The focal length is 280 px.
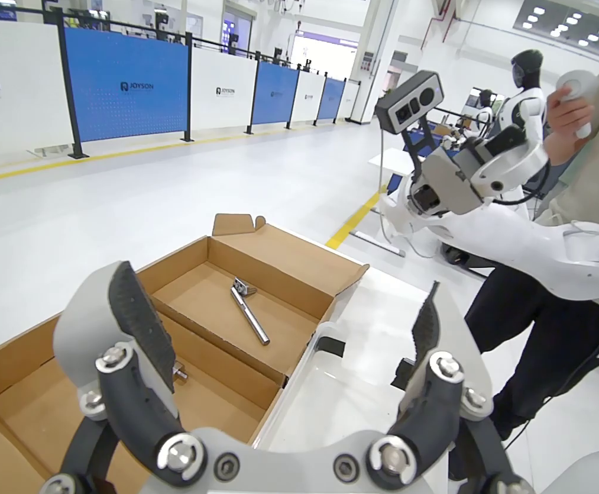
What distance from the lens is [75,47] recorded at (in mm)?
2221

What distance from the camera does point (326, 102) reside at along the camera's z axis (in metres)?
5.370

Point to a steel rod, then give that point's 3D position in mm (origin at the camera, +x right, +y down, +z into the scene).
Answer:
[247,309], at (-100, 121, 537)

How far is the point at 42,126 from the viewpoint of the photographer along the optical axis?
2247mm

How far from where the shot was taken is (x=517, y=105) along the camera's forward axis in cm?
179.4

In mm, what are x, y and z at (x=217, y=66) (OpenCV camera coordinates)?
(-978, -2162, 3447)

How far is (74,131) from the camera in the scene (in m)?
2.473

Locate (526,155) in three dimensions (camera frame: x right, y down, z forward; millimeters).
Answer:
(167, -67, 214)

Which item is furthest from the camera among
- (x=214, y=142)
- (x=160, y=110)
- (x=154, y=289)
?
(x=214, y=142)

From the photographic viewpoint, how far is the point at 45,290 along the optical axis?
4.097 ft

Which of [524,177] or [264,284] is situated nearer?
[524,177]

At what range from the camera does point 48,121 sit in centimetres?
227.2

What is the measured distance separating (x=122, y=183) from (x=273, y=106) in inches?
115.07

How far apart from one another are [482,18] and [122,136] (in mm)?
7086

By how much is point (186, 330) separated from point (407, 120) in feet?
1.285

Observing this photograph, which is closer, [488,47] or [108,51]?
[108,51]

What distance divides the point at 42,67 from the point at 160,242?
5.986ft

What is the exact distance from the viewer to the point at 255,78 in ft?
13.080
